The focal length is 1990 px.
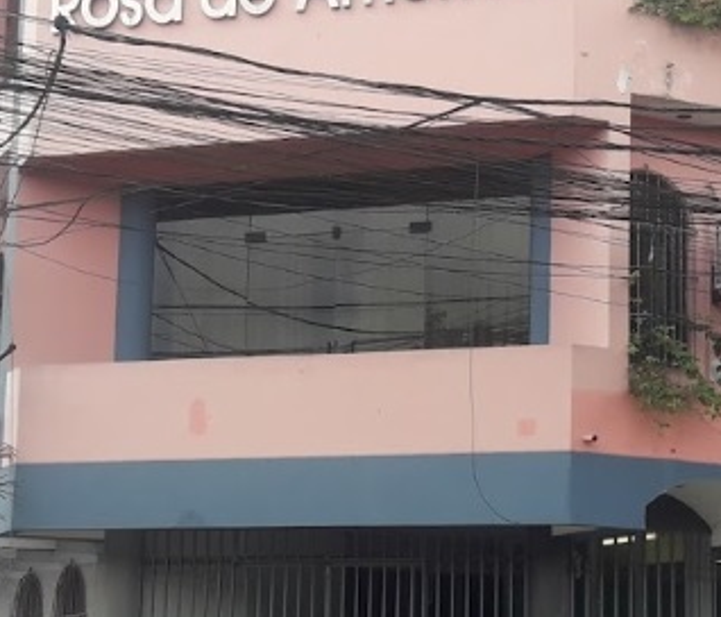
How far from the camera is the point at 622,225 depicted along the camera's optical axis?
1760 centimetres

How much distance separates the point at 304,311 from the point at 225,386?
1.83 m

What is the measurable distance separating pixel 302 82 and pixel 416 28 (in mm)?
1147

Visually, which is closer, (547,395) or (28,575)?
(547,395)

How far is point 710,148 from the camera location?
1855 cm

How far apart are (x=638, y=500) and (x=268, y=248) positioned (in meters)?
4.70

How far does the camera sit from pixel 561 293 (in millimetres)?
17664

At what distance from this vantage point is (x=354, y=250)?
62.8ft

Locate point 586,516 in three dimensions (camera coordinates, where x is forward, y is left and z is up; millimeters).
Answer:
(16449, -1862, -1710)

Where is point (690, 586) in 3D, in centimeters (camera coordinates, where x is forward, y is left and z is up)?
(1829, -302, -254)

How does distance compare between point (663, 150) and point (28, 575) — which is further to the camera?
point (28, 575)

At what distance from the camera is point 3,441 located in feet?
59.6

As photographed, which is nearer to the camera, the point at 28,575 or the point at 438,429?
the point at 438,429

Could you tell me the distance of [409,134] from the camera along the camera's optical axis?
17856 millimetres

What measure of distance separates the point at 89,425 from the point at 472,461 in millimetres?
3579

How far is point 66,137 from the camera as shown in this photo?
1846 centimetres

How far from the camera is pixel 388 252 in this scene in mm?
18993

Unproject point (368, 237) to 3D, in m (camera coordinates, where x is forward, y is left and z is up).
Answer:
(19.10, -0.08, 0.69)

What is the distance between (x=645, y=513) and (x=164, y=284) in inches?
210

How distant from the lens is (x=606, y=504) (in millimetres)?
16604

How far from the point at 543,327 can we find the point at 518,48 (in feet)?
8.19
